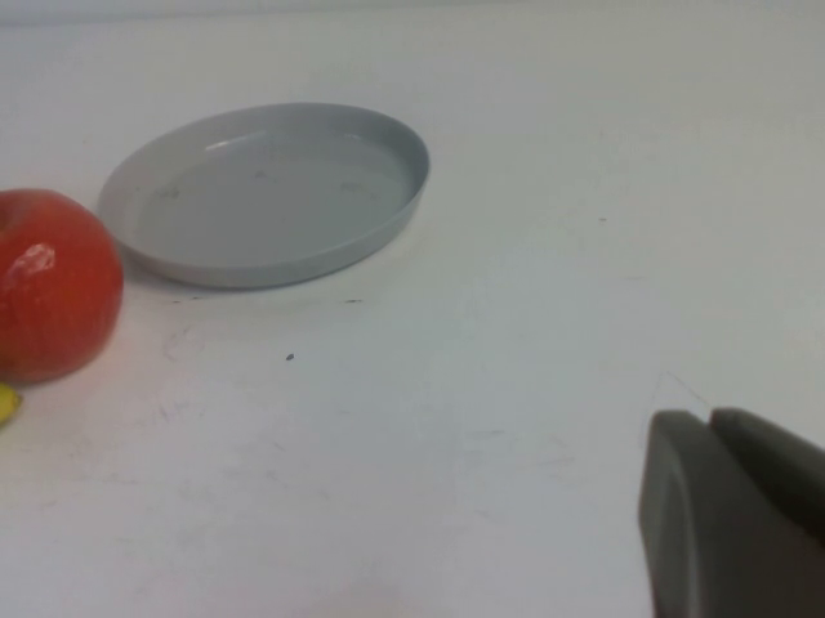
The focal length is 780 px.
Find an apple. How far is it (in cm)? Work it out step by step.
Pixel: (52, 285)
Endpoints: (61, 196), (61, 376)
Apparent span = 376 - 196 = 180 px
True span: about 7.8 cm
Distance from the camera = focal length * true span / apparent span = 780 * 7.8 / 180 = 33.8 cm
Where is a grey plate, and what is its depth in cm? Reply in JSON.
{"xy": [272, 187], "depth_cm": 45.8}
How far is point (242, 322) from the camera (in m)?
0.37
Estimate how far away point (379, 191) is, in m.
0.45
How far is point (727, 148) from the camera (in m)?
0.47
